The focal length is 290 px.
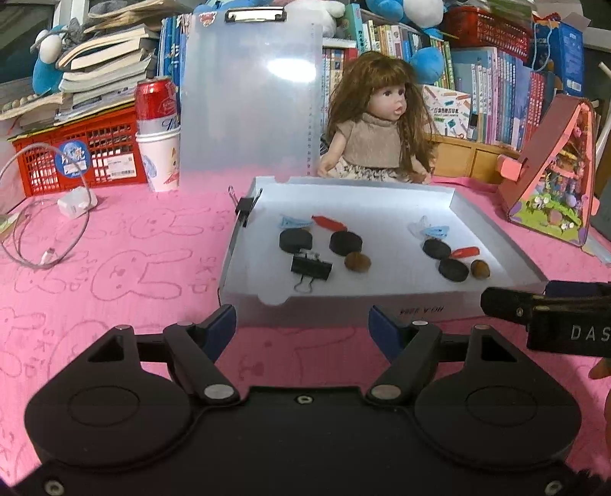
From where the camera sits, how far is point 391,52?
461mm

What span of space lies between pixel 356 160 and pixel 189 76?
31.0cm

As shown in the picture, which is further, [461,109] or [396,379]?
[461,109]

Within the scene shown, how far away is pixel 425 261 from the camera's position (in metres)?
0.28

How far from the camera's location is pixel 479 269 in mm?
258

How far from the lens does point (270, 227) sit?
322 mm

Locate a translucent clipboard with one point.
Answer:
(250, 95)

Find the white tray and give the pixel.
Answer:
(382, 301)

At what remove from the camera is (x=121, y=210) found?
363 millimetres

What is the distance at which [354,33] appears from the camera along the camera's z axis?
0.43 m

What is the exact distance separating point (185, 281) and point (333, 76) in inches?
16.24

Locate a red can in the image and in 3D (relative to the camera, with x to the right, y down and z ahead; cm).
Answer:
(155,104), at (-21.6, -19.8, 34.0)

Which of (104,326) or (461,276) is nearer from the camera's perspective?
(104,326)

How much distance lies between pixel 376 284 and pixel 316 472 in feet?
0.73

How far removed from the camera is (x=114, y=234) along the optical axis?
0.30 metres

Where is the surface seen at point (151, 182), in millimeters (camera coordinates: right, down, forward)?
(-251, -95, 413)

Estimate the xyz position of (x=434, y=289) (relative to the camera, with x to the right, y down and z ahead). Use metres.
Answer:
(0.124, 0.046, 0.249)

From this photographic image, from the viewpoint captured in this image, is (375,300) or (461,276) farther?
(461,276)

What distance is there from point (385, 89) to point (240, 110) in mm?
223

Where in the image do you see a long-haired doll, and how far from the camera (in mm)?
(376, 126), 407 mm

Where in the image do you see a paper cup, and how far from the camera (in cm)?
[159,160], 39.3 cm

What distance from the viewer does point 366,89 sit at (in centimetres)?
36.2
